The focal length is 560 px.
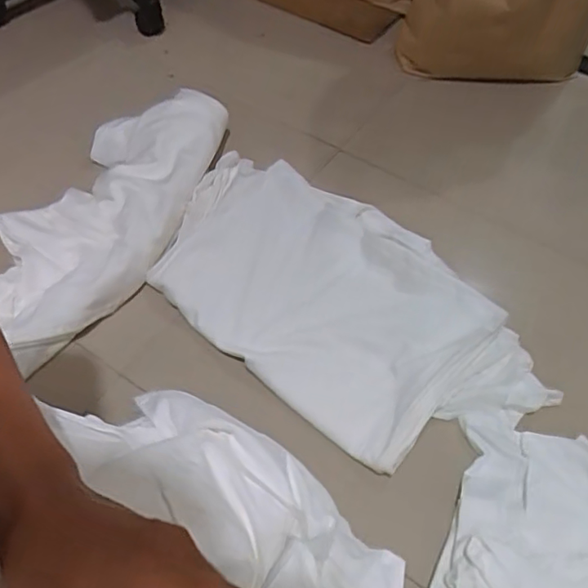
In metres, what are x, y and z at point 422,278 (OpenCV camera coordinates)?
(0.196, -0.024, 0.852)

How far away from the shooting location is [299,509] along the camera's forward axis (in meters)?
0.416

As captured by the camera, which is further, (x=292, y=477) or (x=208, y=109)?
(x=208, y=109)

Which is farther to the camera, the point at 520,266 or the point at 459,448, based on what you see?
the point at 520,266

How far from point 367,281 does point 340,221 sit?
127mm

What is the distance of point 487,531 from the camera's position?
0.664 metres

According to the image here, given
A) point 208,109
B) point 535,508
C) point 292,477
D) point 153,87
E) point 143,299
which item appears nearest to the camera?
point 292,477

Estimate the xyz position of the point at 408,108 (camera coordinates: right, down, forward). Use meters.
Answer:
(0.277, -0.449, 1.350)

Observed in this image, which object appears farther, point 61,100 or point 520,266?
point 61,100

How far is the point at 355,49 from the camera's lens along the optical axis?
4.206 feet

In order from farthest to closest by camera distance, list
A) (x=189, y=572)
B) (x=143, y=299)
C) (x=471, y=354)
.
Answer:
(x=143, y=299)
(x=471, y=354)
(x=189, y=572)

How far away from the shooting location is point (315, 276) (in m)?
0.872

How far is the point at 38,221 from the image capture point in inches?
35.57

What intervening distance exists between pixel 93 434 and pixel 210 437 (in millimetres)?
87

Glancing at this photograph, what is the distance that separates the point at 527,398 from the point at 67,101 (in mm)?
1178

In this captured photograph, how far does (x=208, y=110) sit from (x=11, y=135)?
61.8 cm

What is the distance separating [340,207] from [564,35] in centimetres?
57.0

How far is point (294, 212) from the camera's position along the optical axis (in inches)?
36.86

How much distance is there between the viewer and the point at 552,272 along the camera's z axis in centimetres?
103.0

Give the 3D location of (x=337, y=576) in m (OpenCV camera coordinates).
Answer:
(0.033, 0.213, 0.422)

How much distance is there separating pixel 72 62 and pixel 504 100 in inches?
39.78

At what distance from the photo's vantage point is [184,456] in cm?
40.6

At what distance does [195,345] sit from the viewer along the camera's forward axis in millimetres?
834
